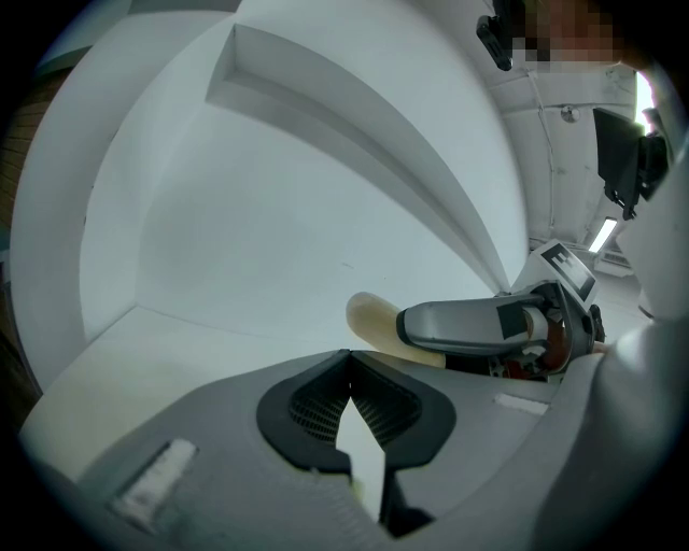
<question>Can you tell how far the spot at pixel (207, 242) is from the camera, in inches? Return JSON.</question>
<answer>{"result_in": 12}</answer>
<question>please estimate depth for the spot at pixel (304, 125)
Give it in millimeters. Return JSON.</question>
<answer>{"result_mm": 346}</answer>
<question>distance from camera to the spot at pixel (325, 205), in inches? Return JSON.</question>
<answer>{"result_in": 17}</answer>
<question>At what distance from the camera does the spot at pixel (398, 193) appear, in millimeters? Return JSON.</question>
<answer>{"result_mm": 544}</answer>
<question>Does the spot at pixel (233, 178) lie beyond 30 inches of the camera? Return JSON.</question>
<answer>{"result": false}</answer>
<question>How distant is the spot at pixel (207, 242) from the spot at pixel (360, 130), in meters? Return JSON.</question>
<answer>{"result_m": 0.55}</answer>
